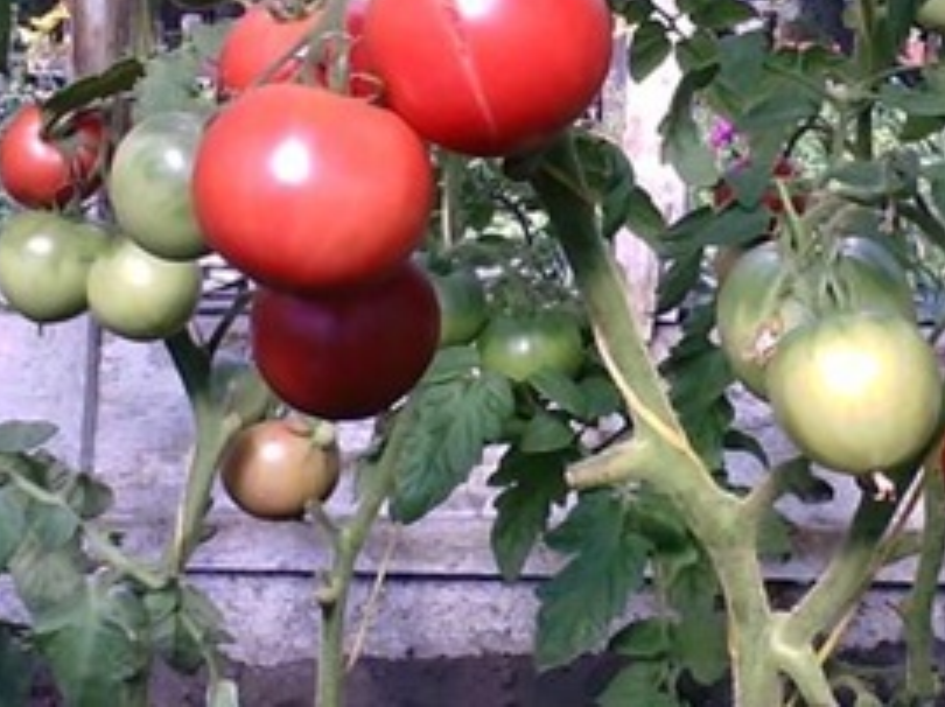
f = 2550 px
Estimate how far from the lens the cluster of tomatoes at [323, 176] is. 74.5 cm
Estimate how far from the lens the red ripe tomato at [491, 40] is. 73.4 cm
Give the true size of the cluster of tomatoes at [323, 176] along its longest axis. 19.8 cm
